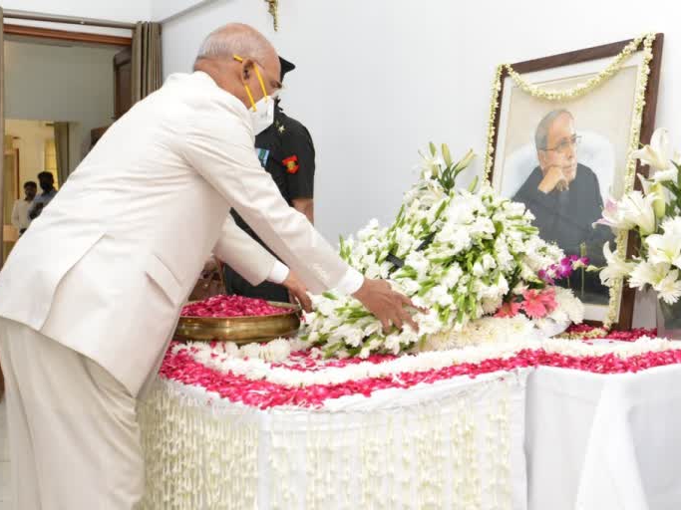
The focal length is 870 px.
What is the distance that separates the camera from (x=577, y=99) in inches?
109

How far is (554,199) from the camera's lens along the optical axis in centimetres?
279

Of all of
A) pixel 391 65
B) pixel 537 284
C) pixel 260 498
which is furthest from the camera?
pixel 391 65

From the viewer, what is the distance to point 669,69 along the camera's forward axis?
102 inches

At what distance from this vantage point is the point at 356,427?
175 centimetres

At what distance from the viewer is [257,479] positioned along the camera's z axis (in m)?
1.69

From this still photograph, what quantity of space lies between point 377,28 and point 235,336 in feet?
6.63

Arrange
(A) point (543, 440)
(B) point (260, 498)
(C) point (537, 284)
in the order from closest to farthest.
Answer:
(B) point (260, 498) < (A) point (543, 440) < (C) point (537, 284)

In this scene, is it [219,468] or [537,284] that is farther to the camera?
[537,284]

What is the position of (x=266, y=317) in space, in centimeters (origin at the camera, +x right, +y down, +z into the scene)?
(-19, 16, 230)

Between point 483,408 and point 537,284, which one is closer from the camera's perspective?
point 483,408

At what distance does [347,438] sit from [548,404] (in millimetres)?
543

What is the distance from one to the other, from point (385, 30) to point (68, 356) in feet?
7.71

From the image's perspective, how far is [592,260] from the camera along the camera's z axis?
8.76 ft

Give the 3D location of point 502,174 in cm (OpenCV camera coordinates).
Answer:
(56, -28, 301)

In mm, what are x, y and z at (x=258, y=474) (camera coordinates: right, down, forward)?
(-157, 422, 1682)

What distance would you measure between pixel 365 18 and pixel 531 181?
1.42 meters

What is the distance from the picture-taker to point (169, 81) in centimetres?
217

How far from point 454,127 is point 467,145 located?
113 mm

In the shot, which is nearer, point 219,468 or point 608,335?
point 219,468

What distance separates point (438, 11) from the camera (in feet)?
11.3

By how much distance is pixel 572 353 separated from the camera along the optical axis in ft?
6.85

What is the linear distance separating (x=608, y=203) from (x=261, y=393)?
4.04 ft
